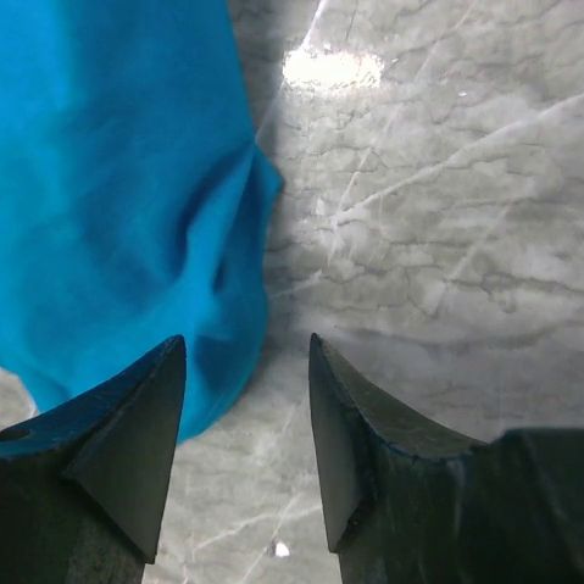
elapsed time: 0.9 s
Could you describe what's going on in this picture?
Two dark gripper fingers reach in from the bottom of the view, spread apart. A piece of blue fabric with a few folds lies on the left, next to and partly behind the left finger. The rest of the view is a grey, veined surface with a bright reflection near the top.
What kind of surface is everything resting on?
It is a shiny grey surface with a marble-like pattern of pale and dark veins.
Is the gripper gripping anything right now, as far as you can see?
Nothing is clearly gripped
How much distance separates the camera from the teal cloth @ [71, 182] (centimetres)? Use a full sentence.
The photo places the teal cloth @ [71, 182] at a depth of 12.7cm.
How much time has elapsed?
The elapsed time is 0.9 s.
sideways move needed to align with the teal cloth @ [71, 182] (centimetres)? Use a full sentence.
The horizontal offset in the image from the tool tip to the teal cloth @ [71, 182] is 4.5cm left.
